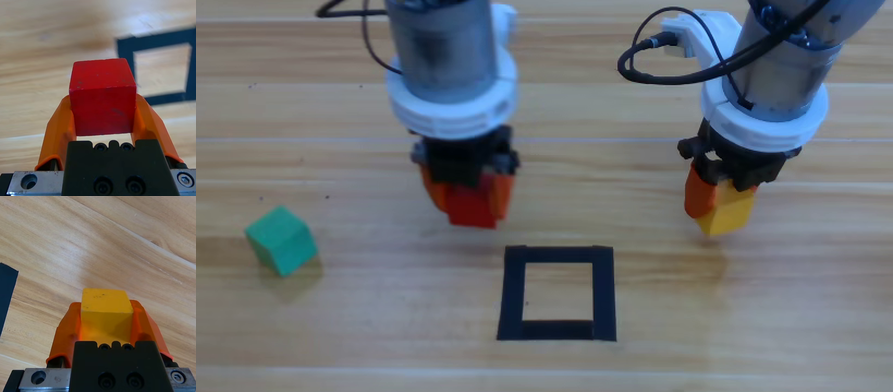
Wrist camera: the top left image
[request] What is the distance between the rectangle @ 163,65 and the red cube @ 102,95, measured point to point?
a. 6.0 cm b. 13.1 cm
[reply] b
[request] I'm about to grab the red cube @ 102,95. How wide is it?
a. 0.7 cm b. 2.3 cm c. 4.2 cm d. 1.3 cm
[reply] c
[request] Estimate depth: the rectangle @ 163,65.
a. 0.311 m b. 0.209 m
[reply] b
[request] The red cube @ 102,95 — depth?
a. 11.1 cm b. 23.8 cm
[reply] a
